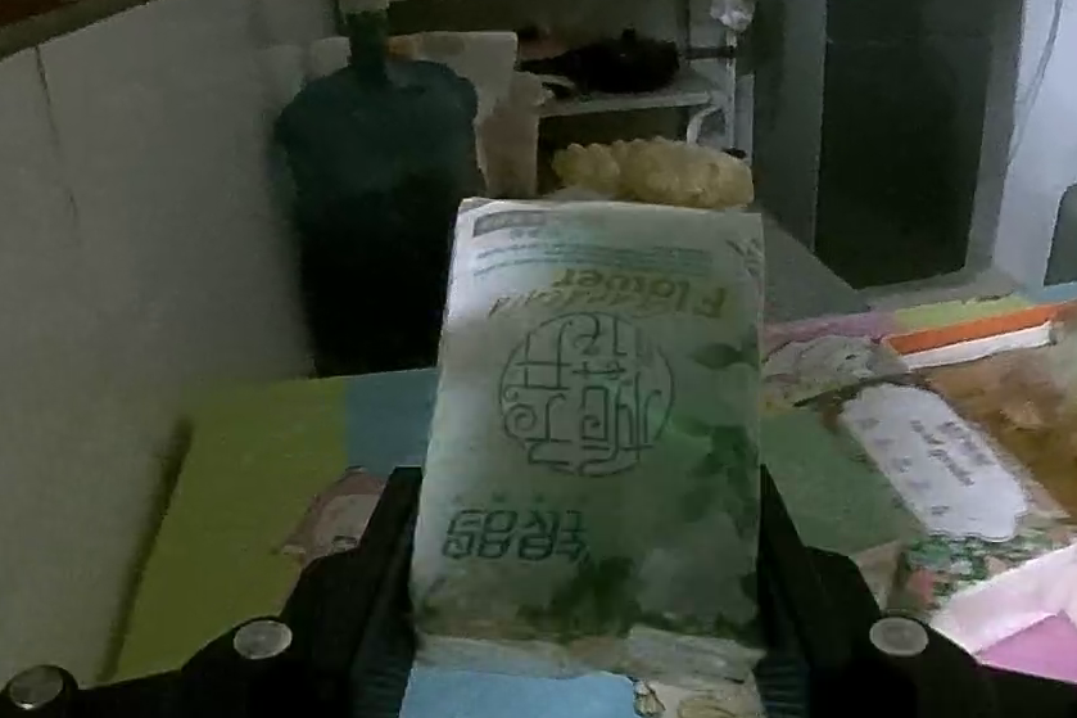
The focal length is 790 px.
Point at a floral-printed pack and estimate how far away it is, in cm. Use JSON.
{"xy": [594, 472], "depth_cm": 10.0}
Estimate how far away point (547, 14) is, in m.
2.143
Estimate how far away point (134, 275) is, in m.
0.437
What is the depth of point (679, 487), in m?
0.099
